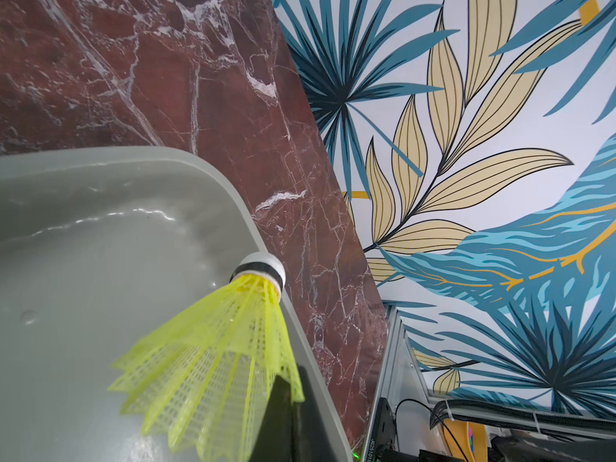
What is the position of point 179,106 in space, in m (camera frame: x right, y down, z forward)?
(-0.124, -0.113, 0.241)

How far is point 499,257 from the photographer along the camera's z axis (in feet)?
1.683

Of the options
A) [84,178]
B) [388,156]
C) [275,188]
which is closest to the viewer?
[84,178]

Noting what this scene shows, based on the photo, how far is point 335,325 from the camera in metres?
0.406

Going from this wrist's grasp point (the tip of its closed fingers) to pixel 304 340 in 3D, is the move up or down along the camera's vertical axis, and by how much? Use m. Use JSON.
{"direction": "down", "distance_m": 0.041}

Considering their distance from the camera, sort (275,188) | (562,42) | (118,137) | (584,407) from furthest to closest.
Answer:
(584,407), (562,42), (275,188), (118,137)

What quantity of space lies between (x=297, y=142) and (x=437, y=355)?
1.992ft

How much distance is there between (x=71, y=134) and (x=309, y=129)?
0.354 meters

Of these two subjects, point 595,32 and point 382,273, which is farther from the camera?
point 382,273

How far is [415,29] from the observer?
0.421 meters

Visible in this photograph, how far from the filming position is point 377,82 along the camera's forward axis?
472mm

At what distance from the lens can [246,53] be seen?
0.346 m

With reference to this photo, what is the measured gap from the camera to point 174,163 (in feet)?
0.513

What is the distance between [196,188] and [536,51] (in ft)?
1.594

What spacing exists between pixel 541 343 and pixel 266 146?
643mm

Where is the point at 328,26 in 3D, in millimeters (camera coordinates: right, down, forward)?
(35, -344, 467)

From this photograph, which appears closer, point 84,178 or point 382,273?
point 84,178

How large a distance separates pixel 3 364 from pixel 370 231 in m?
0.570

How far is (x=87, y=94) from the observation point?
0.175 m

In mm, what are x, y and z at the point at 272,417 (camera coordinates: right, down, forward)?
(-10, 47, 69)

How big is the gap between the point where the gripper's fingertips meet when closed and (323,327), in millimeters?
297

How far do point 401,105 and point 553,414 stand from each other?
706mm

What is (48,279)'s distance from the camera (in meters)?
0.138

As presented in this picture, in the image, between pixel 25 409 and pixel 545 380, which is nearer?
pixel 25 409

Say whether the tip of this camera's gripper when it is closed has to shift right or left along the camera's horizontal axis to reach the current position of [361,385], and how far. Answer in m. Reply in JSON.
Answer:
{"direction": "right", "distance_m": 0.094}

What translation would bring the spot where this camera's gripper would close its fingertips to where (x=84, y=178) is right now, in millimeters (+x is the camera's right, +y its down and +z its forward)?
(-106, -75, 28)

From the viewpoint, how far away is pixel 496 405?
0.658 meters
